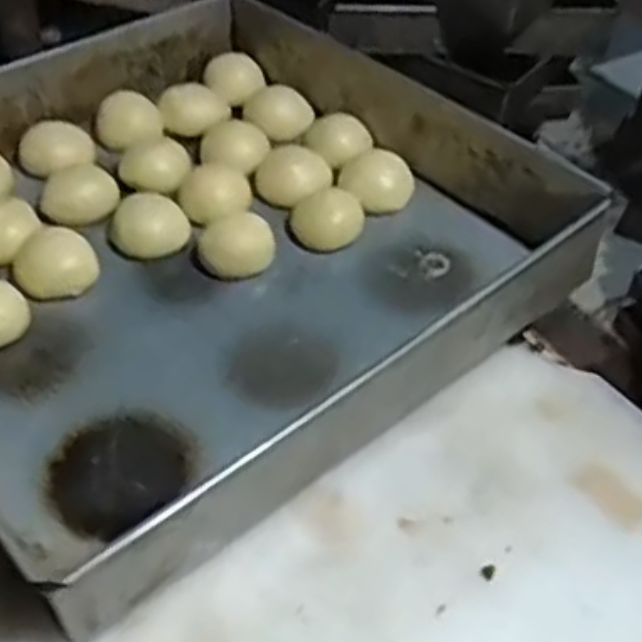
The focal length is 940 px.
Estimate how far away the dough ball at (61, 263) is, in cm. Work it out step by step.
Edges: (11, 265), (100, 266)
Actual size ≈ 6.1 cm
Size in the image = sqrt((100 - 11)^2 + (266 - 265)^2) = 89 px
Depth = focal length * actual size / size in the image = 940 * 6.1 / 89 = 64.4 cm
